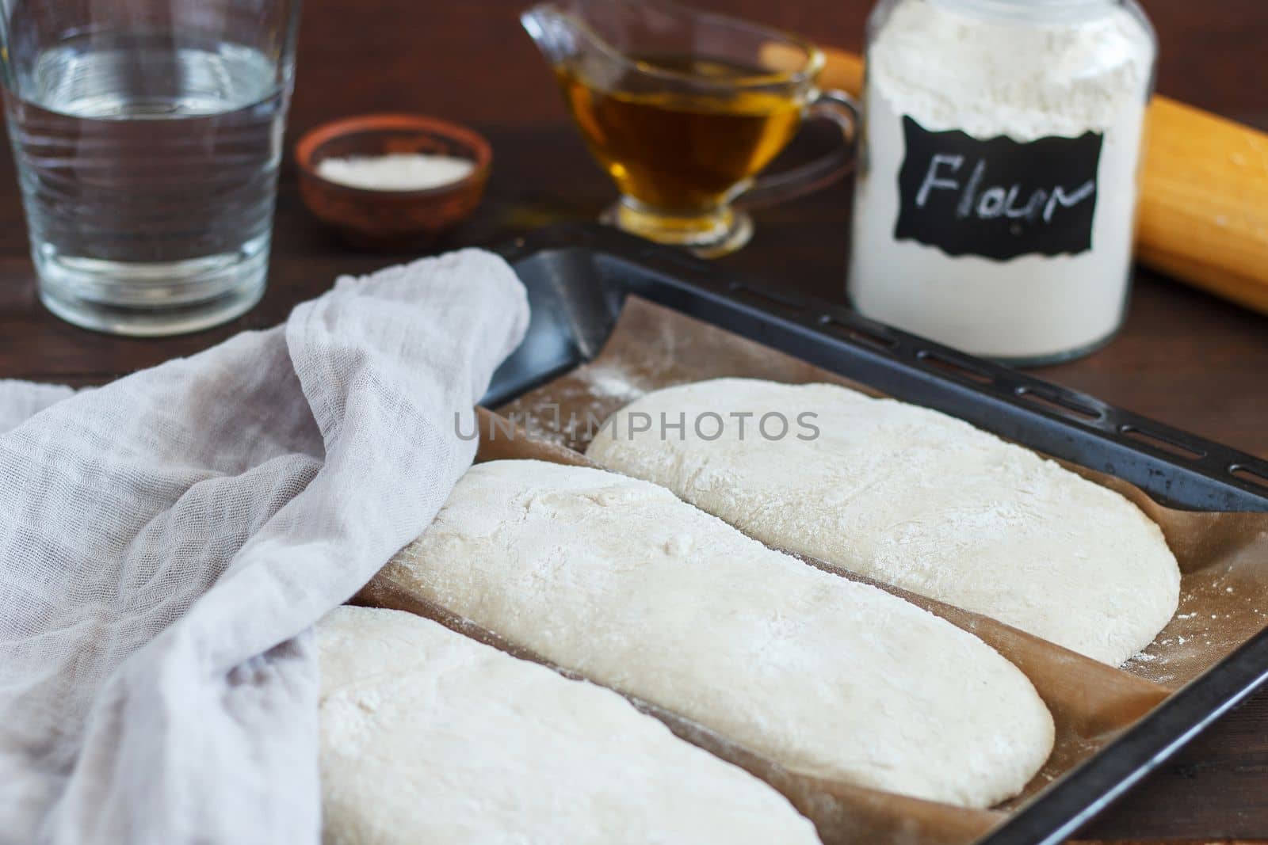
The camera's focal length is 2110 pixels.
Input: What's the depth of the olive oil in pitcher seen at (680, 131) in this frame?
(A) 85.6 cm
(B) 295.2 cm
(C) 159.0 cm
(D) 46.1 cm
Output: A
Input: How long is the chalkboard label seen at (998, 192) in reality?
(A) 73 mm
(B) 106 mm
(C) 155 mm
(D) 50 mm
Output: A
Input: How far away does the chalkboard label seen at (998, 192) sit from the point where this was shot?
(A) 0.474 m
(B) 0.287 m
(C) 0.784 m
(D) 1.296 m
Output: C
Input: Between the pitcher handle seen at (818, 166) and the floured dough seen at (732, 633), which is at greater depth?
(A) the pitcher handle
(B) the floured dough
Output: A
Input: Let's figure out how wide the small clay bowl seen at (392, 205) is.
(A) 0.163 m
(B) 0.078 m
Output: B
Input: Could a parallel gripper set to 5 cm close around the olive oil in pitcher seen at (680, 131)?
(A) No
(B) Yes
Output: A
